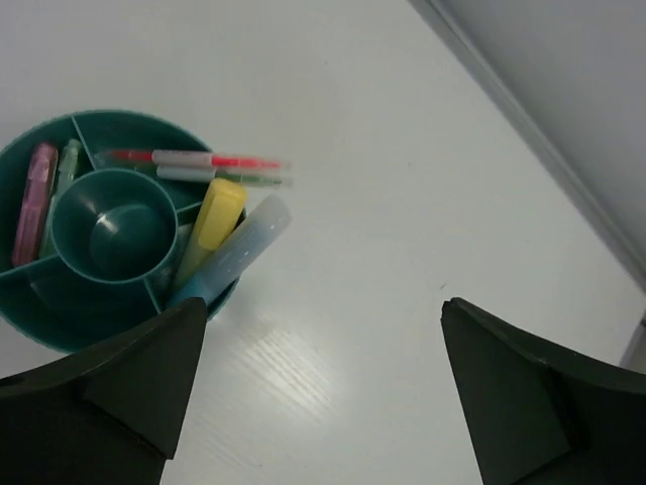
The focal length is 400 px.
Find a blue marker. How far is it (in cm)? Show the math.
Pixel: (237, 253)
Opposite edges: (219, 248), (243, 271)
Apparent span = √((243 - 219)² + (271 - 248)²) = 33 px
Physical span ≈ 2.1 cm
Depth = focal length × physical span / apparent span = 400 × 2.1 / 33 = 25.5 cm
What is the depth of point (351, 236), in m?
0.391
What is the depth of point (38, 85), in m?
0.305
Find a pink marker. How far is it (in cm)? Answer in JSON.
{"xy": [36, 201], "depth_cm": 23.6}
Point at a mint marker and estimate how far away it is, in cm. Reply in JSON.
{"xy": [68, 164], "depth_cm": 24.4}
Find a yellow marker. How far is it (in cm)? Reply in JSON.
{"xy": [211, 219], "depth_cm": 24.5}
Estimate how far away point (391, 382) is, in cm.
39.2
